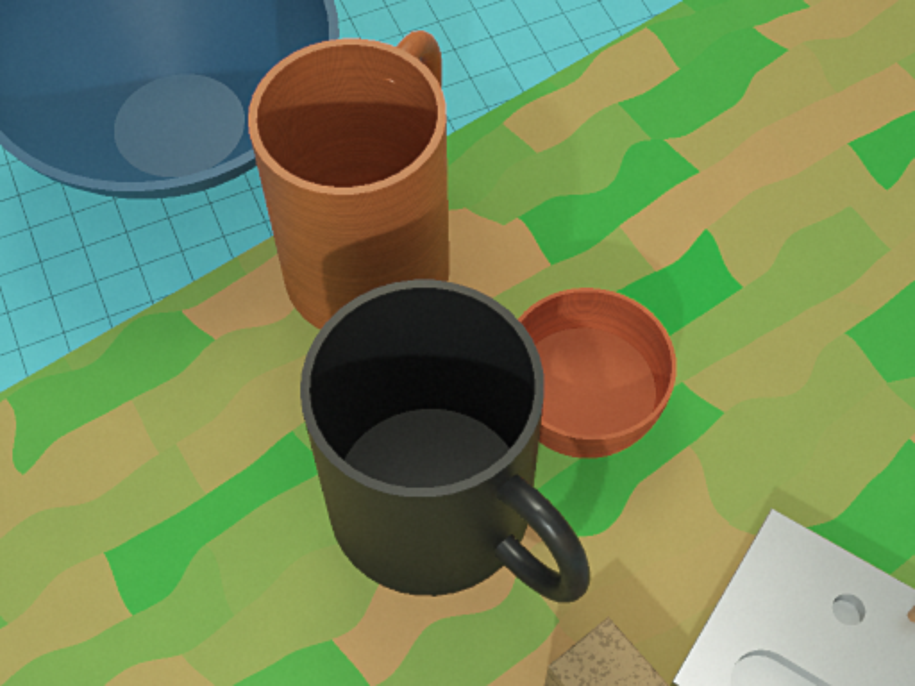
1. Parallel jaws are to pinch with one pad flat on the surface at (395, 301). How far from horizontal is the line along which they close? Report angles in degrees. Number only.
1
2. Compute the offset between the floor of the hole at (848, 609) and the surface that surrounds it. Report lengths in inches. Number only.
0.3
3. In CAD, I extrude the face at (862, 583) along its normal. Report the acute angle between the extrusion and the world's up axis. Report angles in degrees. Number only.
0
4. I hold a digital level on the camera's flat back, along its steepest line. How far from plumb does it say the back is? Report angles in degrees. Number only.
61
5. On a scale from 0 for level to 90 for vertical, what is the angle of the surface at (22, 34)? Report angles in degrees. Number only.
57
